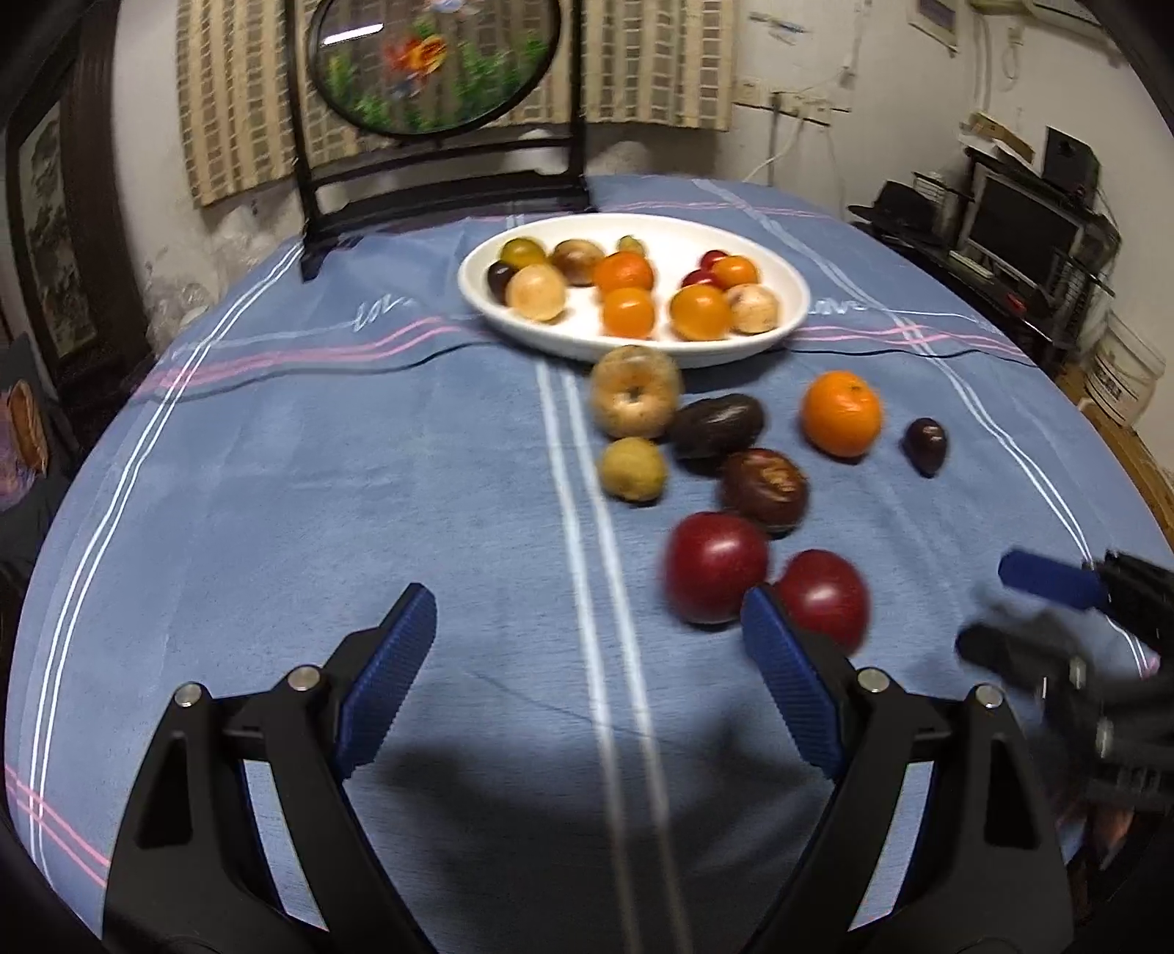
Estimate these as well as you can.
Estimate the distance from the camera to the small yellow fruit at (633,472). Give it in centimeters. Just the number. 18.3
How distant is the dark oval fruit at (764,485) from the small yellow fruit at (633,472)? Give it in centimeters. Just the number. 5.4
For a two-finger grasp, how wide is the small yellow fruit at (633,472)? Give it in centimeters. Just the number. 2.8
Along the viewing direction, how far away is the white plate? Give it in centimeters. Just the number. 38.3
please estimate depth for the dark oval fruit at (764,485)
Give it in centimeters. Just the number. 17.3
